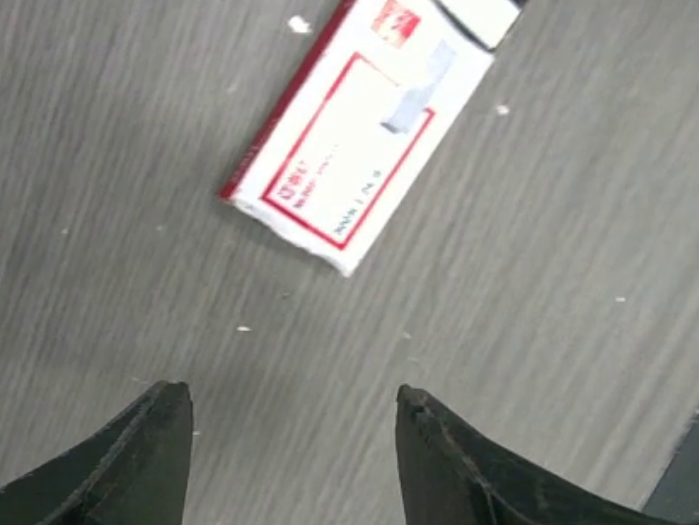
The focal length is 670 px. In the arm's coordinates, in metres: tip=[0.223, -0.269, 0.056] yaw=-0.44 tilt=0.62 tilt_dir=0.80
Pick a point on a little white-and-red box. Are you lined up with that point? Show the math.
Little white-and-red box: pixel (391, 72)
Where the gripper would land, going straight down: (257, 338)
Offset right in the image ≈ 0.032 m
Offset up in the image ≈ 0.071 m
Image right, in the arm's axes = (cos(yaw), sin(yaw)) = (cos(-0.44), sin(-0.44)) = (0.905, -0.426)
Image up, in the arm's axes = (-sin(yaw), cos(yaw)) = (0.426, 0.905)
Move = offset right * image right + offset up * image up = 0.032 * (0.905, -0.426) + 0.071 * (0.426, 0.905) = (0.059, 0.051) m
Target = tip + move = (0.223, -0.269) + (0.059, 0.051) = (0.282, -0.218) m
Distance to move = sqrt(0.059^2 + 0.051^2) = 0.078 m
Lined up (within 0.02 m)? 0.078 >= 0.02, so no
